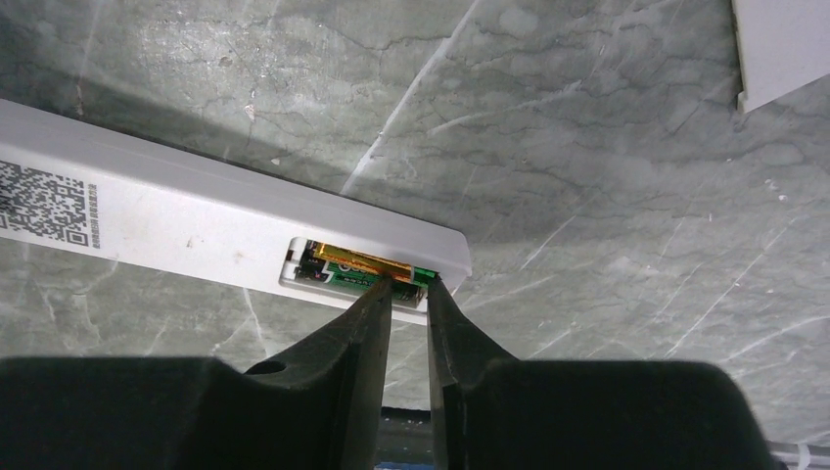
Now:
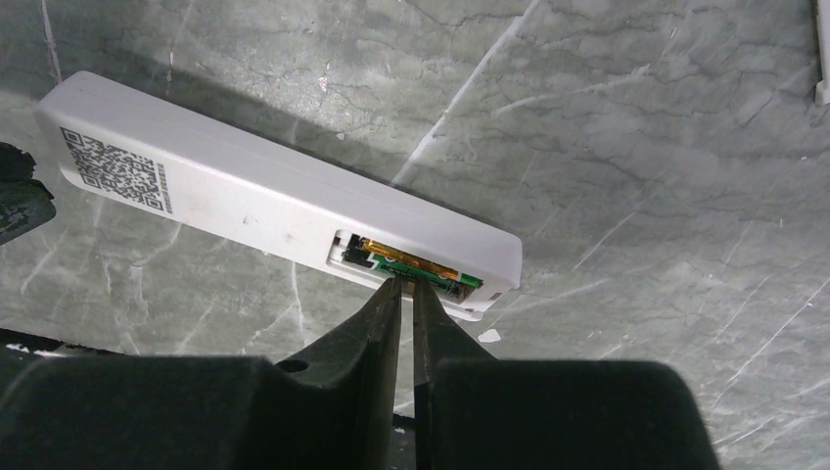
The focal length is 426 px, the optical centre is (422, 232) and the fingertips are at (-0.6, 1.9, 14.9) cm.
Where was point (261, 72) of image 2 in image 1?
[181, 103]
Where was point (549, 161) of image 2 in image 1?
[489, 174]
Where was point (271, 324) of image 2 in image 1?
[230, 337]
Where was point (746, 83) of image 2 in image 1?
[673, 94]
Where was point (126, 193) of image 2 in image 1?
[42, 229]
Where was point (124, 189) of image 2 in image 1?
[40, 224]
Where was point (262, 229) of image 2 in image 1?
[209, 251]
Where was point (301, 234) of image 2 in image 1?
[253, 250]
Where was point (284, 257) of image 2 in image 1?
[233, 283]
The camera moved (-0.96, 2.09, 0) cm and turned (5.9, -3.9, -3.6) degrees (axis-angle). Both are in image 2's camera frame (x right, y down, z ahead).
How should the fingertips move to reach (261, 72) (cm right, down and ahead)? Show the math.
In image 1: (181, 103)
Lens distortion: small
Without the rotation = (181, 103) rotated by (-5.9, 3.9, 3.6) degrees = (230, 140)
Shift in y = 140 - 72 = 68 px
Pixels from centre = 140 - 232 = -92 px
Depth = (focal length * move down - pixels from centre * move ahead) / shift = (426 * 2.09 - (-92) * 0) / 68 = (890.34 - 0) / 68 = 890.34 / 68 = 13.1 cm
Right of the camera = (x - centre x) * depth / focal length = (261 - 422) * 13.1 / 426 = -5.0 cm
Down from the camera = (y - centre y) * depth / focal length = (72 - 232) * 13.1 / 426 = -4.9 cm
From the fingertips = (right, down, depth) - fingertips = (-5.0, -4.9, 13.1) - (-0.6, 1.9, 14.9) = (-4.4, -6.8, -1.8) cm
Would the fingertips close on that exact spot? no
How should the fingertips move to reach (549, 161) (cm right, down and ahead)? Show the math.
In image 1: (489, 174)
Lens distortion: small
Without the rotation = (489, 174) rotated by (-5.9, 3.9, 3.6) degrees = (521, 223)
Shift in y = 223 - 161 = 62 px
Pixels from centre = 223 - 232 = -9 px
Depth = (focal length * move down - pixels from centre * move ahead) / shift = (426 * 2.09 - (-9) * 0) / 62 = (890.34 - 0) / 62 = 890.34 / 62 = 14.4 cm
Right of the camera = (x - centre x) * depth / focal length = (549 - 422) * 14.4 / 426 = 4.3 cm
Down from the camera = (y - centre y) * depth / focal length = (161 - 232) * 14.4 / 426 = -2.4 cm
From the fingertips = (right, down, depth) - fingertips = (4.3, -2.4, 14.4) - (-0.6, 1.9, 14.9) = (4.9, -4.3, -0.5) cm
Would the fingertips close on that exact spot? no
